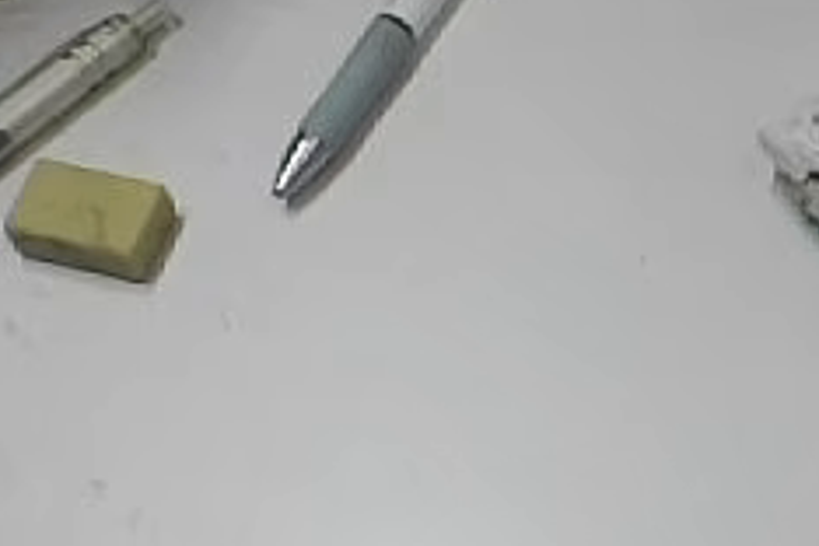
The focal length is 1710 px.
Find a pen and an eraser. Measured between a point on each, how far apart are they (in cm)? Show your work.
Pen: at (96, 57), depth ≈ 41.8 cm
Eraser: at (96, 222), depth ≈ 39.0 cm
Offset across the image ≈ 4.5 cm
Depth offset = 41.8 - 39.0 = 2.8 cm
Straight-line distance = √(offset across the image² + depth offset²) = √(4.5² + 2.8²) = 5.3 cm
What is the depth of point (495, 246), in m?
0.397
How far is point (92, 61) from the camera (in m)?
0.417
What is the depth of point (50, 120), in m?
0.419
